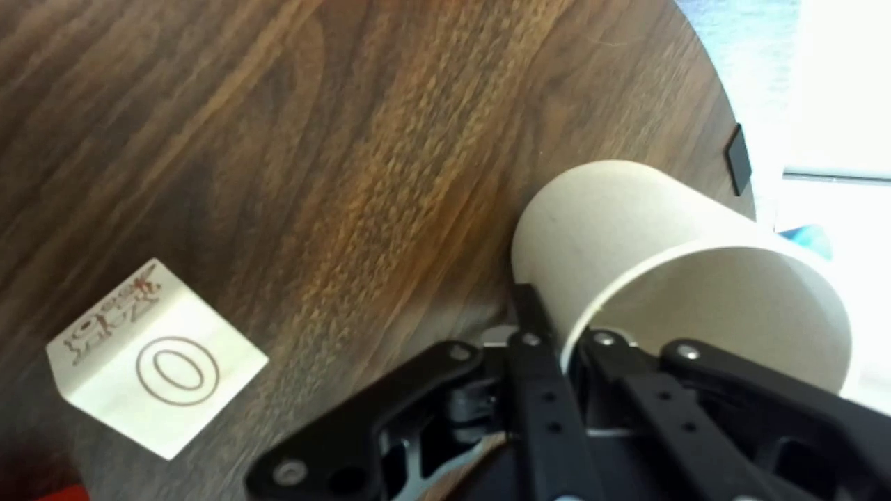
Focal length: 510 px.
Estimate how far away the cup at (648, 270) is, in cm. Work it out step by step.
Actual span ≈ 10.8 cm
Edge pixels: (511, 260), (840, 286)
Apparent span = sqrt((840 - 511)^2 + (286 - 260)^2) = 330 px
Distance = focal length * actual span / apparent span = 510 * 10.8 / 330 = 16.7 cm
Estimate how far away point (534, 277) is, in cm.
18.1
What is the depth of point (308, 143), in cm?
15.7
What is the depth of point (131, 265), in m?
0.132
